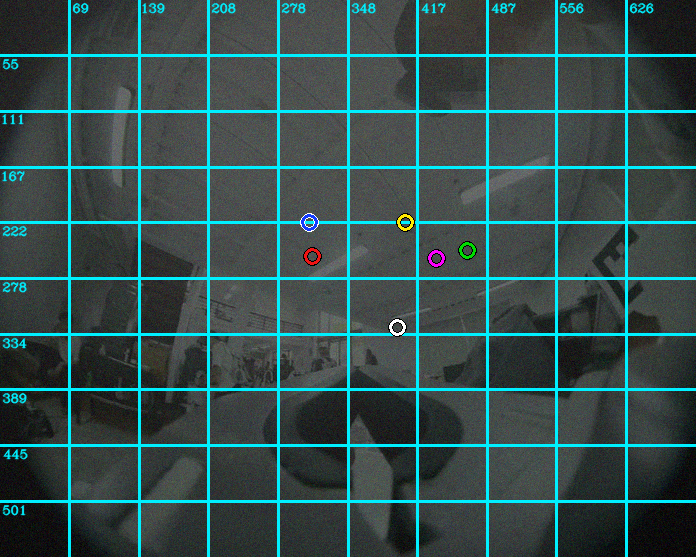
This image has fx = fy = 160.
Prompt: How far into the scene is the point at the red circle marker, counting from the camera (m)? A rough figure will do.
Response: 2.6 m

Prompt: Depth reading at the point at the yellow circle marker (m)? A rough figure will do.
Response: 2.1 m

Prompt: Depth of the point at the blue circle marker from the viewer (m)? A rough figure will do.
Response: 2.0 m

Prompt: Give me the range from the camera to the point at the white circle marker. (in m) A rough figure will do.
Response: 5.3 m

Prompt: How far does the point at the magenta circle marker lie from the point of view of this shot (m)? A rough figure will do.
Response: 2.8 m

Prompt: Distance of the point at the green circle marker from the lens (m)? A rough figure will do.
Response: 2.6 m

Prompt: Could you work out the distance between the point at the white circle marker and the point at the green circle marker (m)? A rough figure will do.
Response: 3.5 m

